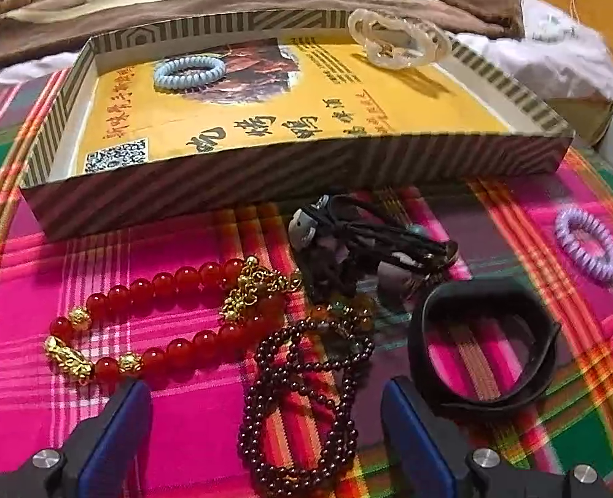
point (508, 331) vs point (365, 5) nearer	Point (508, 331).
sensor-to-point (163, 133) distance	8 in.
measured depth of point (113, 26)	19 in.
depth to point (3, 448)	3 in.
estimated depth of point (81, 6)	23 in.
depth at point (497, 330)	6 in.
